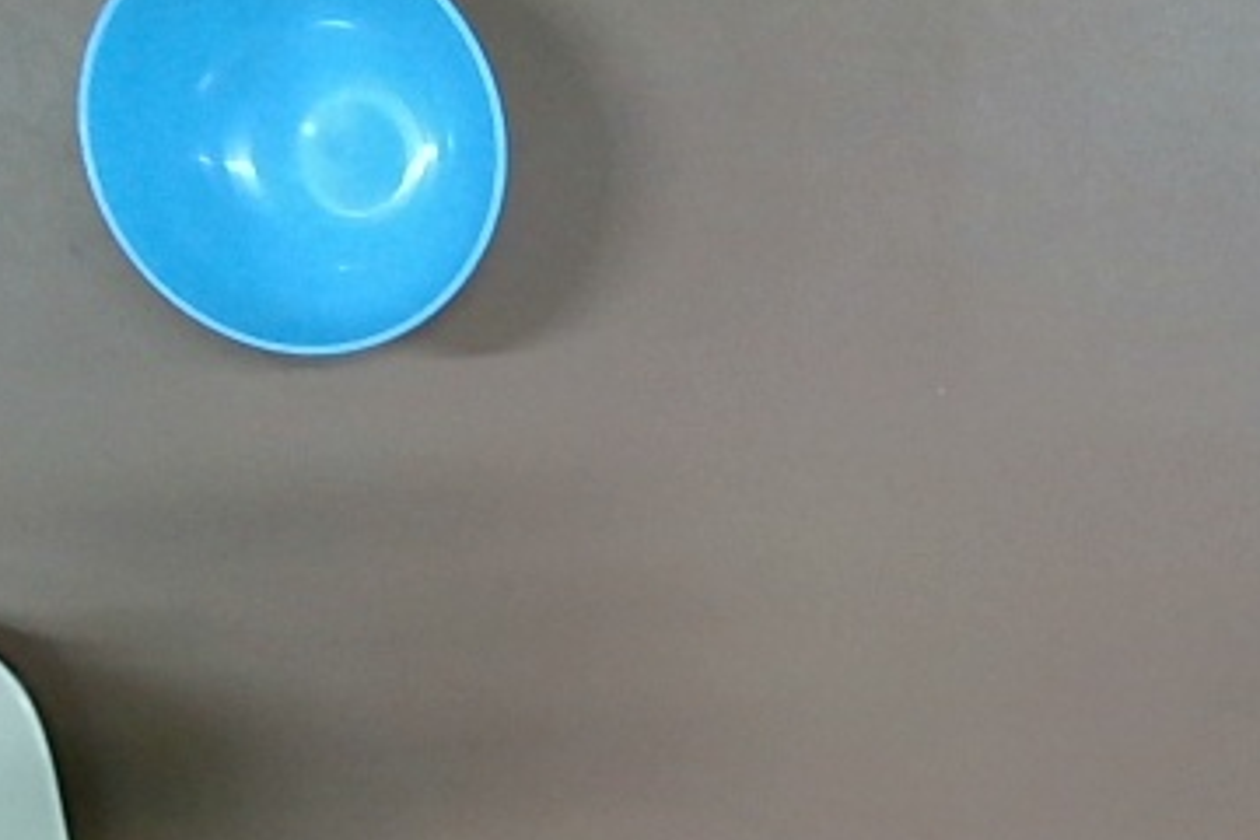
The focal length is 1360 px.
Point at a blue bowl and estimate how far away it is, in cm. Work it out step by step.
Position in the image: (292, 113)
Edges: (82, 134), (505, 134)
Span in pixels = 505 − 82 = 423 px
Actual span ≈ 13.6 cm
Distance = focal length × actual span ÷ span in pixels = 1360 × 13.6 ÷ 423 = 43.7 cm
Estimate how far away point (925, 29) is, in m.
0.479
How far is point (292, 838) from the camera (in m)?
0.560
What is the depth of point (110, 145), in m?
0.436
